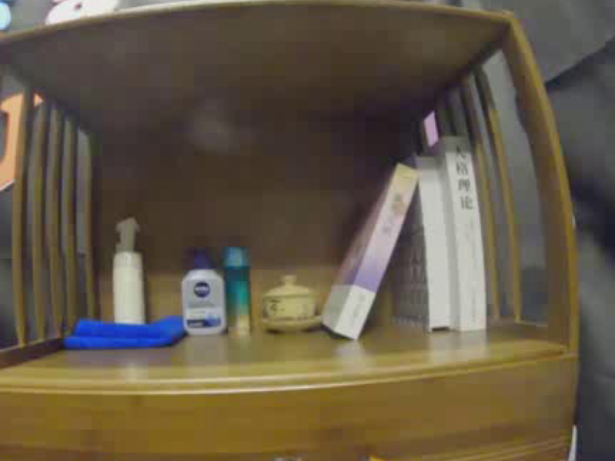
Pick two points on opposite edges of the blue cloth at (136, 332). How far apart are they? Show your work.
Physical size ≈ 14.8 cm
Edge pixels: (68, 336), (184, 330)
Size in pixels = sqrt((184 - 68)^2 + (336 - 330)^2) = 116 px
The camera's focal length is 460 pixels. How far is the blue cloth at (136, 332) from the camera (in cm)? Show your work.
Depth = focal length * physical size / size in pixels = 460 * 14.8 / 116 = 58.7 cm
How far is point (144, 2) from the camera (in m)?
1.006
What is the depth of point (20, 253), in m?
0.444
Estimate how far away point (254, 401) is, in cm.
33.5
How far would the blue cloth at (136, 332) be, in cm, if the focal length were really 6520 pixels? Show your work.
Depth = focal length * physical size / size in pixels = 6520 * 14.8 / 116 = 831.9 cm
